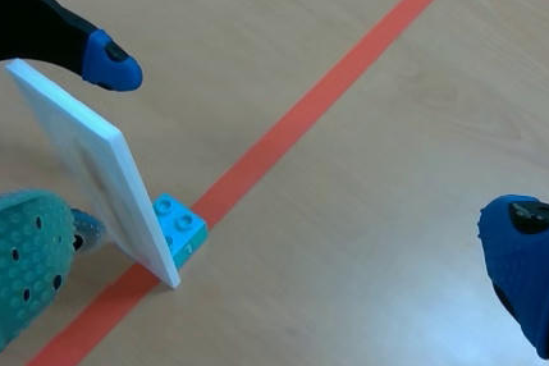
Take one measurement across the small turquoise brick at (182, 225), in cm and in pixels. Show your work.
Physical size ≈ 3.4 cm
Edges: (171, 196), (193, 251)
Size in the image = √((193 - 171)² + (251 - 196)²) = 59 px
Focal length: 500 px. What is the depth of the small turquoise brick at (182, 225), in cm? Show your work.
Distance from the camera = focal length × physical size / size in the image = 500 × 3.4 / 59 = 28.8 cm
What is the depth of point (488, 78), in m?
0.383
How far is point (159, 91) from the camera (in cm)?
34.9
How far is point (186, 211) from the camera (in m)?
0.288
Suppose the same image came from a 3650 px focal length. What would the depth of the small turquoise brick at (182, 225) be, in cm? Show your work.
Distance from the camera = focal length × physical size / size in the image = 3650 × 3.4 / 59 = 210.3 cm
